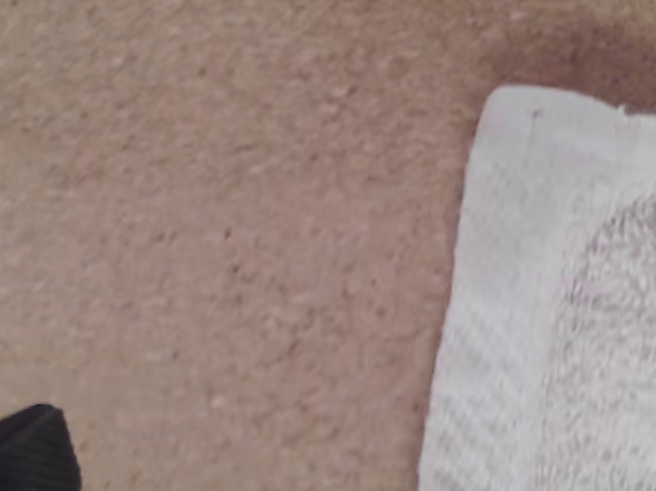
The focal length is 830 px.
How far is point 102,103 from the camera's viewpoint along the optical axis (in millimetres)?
131

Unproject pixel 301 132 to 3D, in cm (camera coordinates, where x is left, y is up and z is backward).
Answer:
(0.4, 1.8, -13.0)

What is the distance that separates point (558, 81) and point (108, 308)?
8.3cm

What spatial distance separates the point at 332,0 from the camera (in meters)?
0.13

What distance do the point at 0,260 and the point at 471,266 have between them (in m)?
0.08

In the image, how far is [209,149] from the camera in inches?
5.16

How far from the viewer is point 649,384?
13.0cm

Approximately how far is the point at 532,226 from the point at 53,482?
0.272 feet

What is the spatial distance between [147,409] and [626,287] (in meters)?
0.08

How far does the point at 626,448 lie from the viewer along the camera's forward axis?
132 millimetres

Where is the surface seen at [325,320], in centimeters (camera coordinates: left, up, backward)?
(0.1, -1.2, -13.2)

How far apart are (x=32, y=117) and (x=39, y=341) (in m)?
0.04

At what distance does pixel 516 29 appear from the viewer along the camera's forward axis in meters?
0.13

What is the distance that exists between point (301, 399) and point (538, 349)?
0.131ft

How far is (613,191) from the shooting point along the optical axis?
0.13 meters

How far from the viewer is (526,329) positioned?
0.13m

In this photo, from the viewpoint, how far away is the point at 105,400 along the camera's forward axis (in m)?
0.14

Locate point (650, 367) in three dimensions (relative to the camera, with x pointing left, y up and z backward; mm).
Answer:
(-54, -21, -130)
